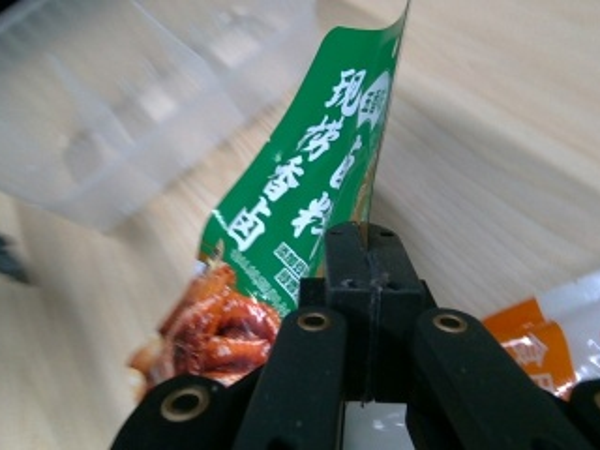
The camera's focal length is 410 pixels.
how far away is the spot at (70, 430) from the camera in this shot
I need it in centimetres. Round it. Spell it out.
twenty-three centimetres
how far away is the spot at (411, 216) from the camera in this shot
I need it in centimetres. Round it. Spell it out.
twenty-three centimetres
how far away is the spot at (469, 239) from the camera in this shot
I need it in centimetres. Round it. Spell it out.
twenty-one centimetres
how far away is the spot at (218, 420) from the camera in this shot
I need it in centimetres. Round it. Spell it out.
five centimetres
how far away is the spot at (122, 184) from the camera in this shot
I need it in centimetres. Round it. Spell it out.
twenty-seven centimetres
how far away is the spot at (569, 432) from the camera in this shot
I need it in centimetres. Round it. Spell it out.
five centimetres
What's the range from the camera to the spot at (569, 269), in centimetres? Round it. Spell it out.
nineteen centimetres
